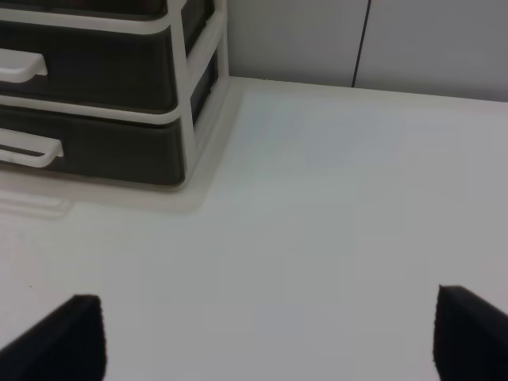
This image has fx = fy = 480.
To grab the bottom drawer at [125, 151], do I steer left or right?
Left.
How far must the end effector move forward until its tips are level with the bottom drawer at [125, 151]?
36.0 cm.
